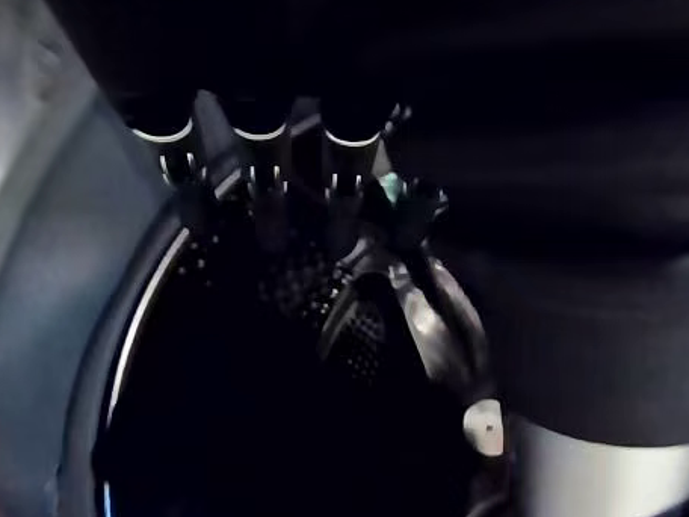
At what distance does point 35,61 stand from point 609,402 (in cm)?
22.8

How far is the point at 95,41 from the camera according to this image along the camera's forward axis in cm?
7.1

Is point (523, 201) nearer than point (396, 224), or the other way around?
point (523, 201)

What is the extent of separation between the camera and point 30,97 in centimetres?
19.7

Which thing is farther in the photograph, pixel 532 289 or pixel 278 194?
pixel 278 194

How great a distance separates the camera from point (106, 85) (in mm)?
83

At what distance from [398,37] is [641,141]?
2.8 cm

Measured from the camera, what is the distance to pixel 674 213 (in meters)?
0.050

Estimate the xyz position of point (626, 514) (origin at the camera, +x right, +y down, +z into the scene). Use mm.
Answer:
(52, 47, 78)

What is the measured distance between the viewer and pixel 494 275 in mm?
65

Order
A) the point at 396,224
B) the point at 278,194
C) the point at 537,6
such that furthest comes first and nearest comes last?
1. the point at 396,224
2. the point at 278,194
3. the point at 537,6

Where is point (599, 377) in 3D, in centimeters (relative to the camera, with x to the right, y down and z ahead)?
(3.7, 1.7, 6.4)

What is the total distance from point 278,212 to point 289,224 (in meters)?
0.019

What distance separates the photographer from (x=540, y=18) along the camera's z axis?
0.044 meters

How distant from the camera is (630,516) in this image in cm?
7.7

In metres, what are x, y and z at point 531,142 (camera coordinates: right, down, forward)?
(0.021, -0.013, 0.052)

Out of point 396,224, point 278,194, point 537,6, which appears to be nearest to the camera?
point 537,6

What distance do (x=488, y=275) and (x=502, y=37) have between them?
3.1 cm

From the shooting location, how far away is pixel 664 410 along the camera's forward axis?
6.3 cm

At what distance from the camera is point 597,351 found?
6.2 cm

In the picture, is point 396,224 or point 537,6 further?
point 396,224

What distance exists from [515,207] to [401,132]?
1.8cm

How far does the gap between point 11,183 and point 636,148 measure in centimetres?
22.6
